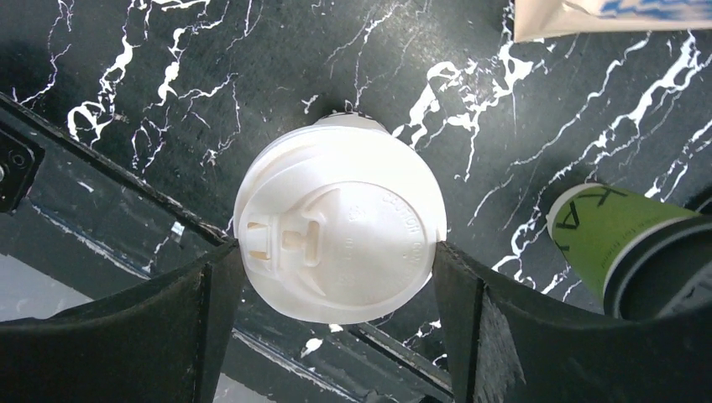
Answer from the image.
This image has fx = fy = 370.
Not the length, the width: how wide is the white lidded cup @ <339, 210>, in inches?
3.2
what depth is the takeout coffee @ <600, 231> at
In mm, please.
228
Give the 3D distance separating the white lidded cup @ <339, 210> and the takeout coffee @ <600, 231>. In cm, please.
18.7
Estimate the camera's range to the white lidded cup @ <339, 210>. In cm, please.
13.4
